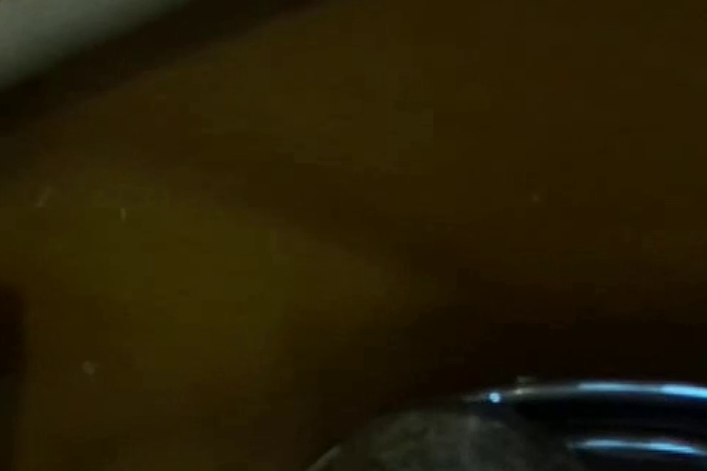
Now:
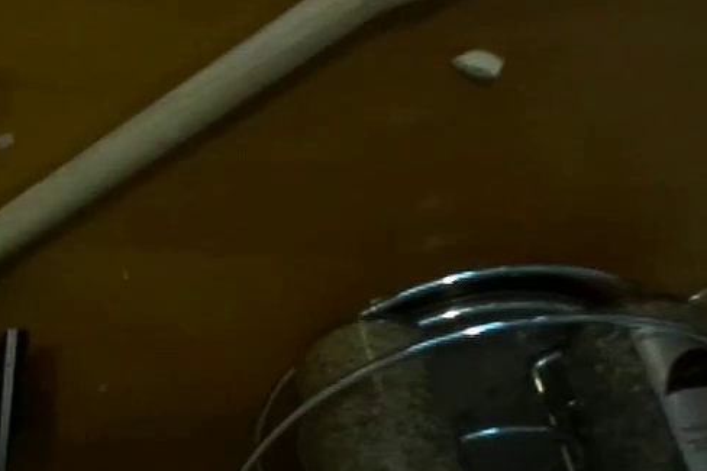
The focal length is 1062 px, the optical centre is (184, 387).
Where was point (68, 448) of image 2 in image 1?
[42, 430]
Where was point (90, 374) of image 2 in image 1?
[71, 343]
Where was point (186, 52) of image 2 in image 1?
out of view
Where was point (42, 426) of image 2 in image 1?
[6, 391]
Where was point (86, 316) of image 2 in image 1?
[63, 258]
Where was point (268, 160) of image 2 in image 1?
[379, 80]
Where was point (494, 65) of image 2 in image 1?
out of view
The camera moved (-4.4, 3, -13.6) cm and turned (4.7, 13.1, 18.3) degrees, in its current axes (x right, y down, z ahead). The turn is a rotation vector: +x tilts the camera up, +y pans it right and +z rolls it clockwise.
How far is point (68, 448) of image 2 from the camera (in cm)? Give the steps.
Same point in image 1: (42, 430)
Lens distortion: small
Corrected for the turn = (42, 430) rotated by (-4.7, -13.1, -18.3) degrees = (-179, 607)
Shift in x = -179 - 68 = -247 px
Pixels from centre = -179 - 184 = -363 px
Depth = (focal length * move right - pixels from centre * move ahead) / shift = (1062 * (-4.4) - (-363) * (-13.6)) / (-247) = (-4672.8 - 4936.8) / (-247) = -9609.6 / (-247) = 38.9 cm
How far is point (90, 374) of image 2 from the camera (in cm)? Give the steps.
Same point in image 1: (71, 343)
Lens distortion: small
Corrected for the turn = (71, 343) rotated by (-4.7, -13.1, -18.3) degrees = (-176, 509)
Shift in x = -176 - 90 = -266 px
Pixels from centre = -176 - 184 = -360 px
Depth = (focal length * move right - pixels from centre * move ahead) / shift = (1062 * (-4.4) - (-360) * (-13.6)) / (-266) = (-4672.8 - 4896) / (-266) = -9568.8 / (-266) = 36.0 cm
